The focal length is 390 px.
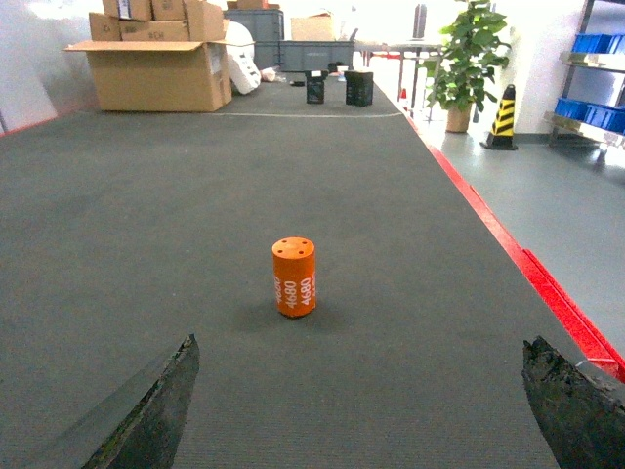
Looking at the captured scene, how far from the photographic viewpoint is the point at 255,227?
2.095 ft

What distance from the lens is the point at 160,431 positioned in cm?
7.9

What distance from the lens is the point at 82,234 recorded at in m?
0.615

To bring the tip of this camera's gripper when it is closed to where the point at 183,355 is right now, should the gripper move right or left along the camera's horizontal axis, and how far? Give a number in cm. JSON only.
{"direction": "left", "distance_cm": 3.9}

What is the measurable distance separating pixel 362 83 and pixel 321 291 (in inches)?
52.59

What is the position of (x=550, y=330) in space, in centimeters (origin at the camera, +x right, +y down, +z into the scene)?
(24.8, 9.2, 41.5)

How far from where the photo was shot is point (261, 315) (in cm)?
43.6

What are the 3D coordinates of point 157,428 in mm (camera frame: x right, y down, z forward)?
(-32, 36, 77)

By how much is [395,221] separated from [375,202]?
0.274ft

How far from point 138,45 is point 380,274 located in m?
1.301

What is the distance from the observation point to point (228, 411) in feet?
1.074

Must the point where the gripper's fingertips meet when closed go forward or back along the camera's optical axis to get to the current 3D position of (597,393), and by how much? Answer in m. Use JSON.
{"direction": "back", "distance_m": 0.023}

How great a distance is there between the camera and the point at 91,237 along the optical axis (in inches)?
23.81

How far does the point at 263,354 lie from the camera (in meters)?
0.385

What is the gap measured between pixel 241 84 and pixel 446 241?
63.28 inches

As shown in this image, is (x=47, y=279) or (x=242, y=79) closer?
(x=47, y=279)

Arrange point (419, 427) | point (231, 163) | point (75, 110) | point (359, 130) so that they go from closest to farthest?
point (419, 427) → point (231, 163) → point (359, 130) → point (75, 110)

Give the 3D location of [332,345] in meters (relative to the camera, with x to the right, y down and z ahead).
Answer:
(0.015, 0.102, 0.396)

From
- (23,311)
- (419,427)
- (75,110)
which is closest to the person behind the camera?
(419,427)

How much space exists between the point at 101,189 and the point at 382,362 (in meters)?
0.691

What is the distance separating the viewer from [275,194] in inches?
30.12

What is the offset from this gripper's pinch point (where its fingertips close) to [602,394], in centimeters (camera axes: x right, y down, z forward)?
(5.1, 0.9, -1.9)

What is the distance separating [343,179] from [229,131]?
0.553 m

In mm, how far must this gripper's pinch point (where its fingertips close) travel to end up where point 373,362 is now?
292

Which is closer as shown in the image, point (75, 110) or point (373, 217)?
point (373, 217)

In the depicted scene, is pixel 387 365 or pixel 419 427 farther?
pixel 387 365

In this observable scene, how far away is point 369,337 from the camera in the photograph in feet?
1.332
